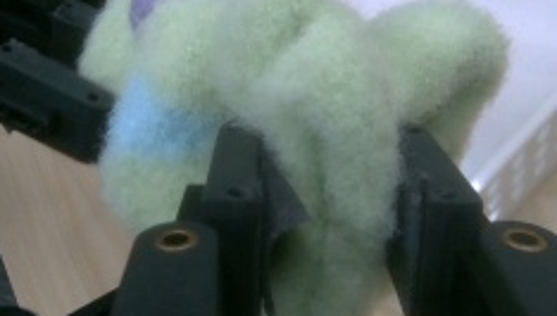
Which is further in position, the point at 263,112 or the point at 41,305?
the point at 41,305

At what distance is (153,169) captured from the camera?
0.098m

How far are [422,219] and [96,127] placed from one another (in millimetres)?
92

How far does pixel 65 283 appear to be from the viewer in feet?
1.083

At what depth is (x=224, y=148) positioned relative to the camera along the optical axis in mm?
86

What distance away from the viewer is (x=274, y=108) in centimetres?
8.5

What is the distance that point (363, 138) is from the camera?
81 millimetres

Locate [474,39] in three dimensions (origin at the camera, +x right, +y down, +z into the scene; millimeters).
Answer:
(36, -22, 94)

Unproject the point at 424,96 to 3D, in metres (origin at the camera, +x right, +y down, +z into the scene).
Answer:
(0.026, -0.011, 0.093)

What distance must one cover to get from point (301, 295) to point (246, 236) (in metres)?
0.025

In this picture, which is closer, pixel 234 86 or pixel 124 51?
pixel 234 86

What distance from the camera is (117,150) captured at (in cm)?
9.9

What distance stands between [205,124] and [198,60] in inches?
0.47

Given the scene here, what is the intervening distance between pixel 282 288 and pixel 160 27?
0.052 metres

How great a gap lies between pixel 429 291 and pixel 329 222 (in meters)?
0.019

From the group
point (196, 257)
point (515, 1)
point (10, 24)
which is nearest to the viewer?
point (196, 257)

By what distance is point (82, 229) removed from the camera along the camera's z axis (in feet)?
1.136

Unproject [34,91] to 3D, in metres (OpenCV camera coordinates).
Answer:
(-0.064, -0.017, 0.133)

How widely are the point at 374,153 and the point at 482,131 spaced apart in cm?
20.6

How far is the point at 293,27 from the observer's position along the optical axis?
86 mm

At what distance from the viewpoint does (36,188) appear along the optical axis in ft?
1.251

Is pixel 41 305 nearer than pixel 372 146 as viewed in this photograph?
No

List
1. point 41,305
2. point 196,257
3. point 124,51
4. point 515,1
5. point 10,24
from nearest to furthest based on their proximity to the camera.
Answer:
point 196,257 → point 124,51 → point 10,24 → point 515,1 → point 41,305
